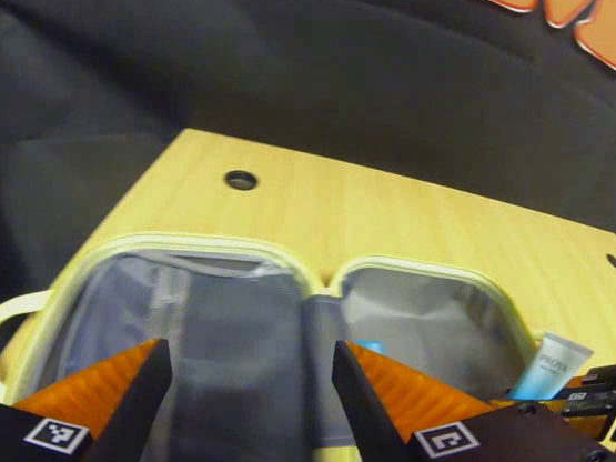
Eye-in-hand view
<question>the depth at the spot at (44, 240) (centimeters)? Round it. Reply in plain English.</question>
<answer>From where the picture was taken, the spot at (44, 240) is about 77 cm away.</answer>
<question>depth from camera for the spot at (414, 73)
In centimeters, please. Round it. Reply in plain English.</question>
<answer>Along the camera's viewing axis, the spot at (414, 73) is 52 cm out.</answer>
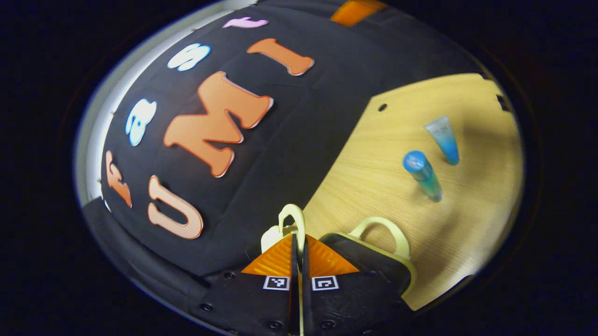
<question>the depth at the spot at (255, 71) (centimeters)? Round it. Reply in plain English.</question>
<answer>From where the picture was taken, the spot at (255, 71) is about 53 cm away.</answer>
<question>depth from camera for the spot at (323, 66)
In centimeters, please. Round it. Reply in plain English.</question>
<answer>Along the camera's viewing axis, the spot at (323, 66) is 60 cm out.</answer>
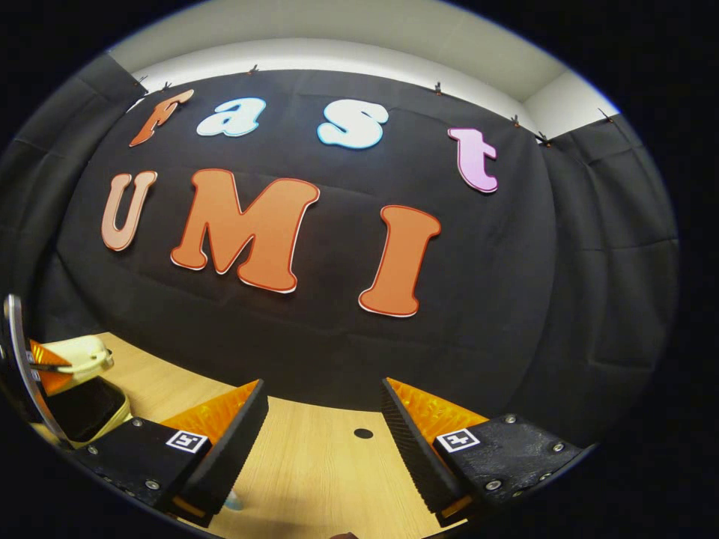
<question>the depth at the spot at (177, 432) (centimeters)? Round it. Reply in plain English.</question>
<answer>From where the picture was taken, the spot at (177, 432) is about 5 cm away.</answer>
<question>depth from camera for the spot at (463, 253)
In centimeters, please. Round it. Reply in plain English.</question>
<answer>Along the camera's viewing axis, the spot at (463, 253) is 59 cm out.</answer>
